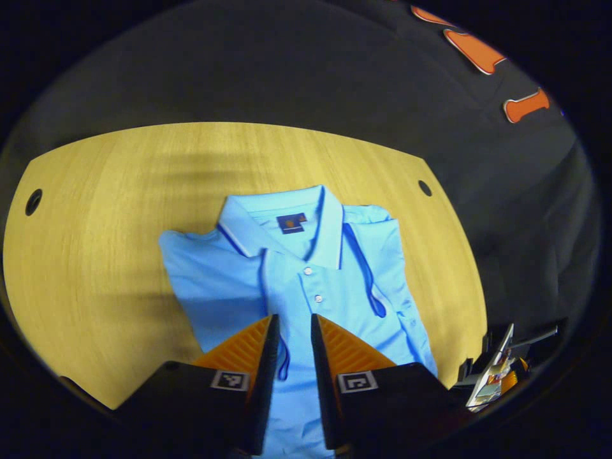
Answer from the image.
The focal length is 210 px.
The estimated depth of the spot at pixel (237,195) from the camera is 24.6 cm.
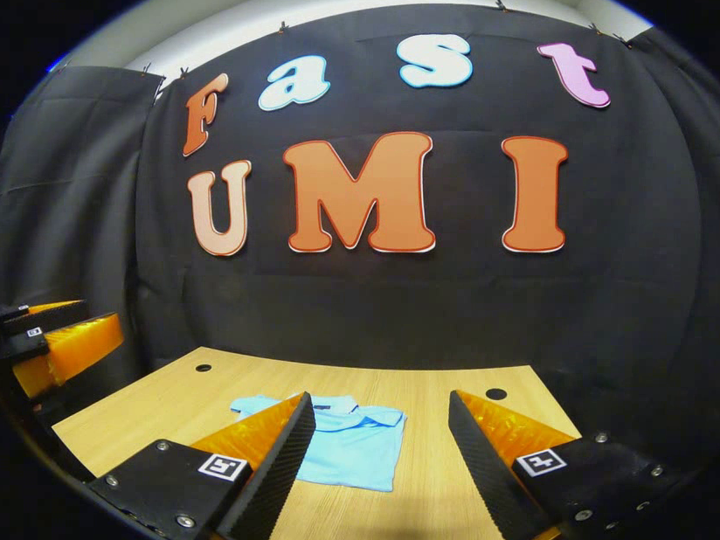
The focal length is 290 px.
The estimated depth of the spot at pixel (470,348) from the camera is 64.7 cm.
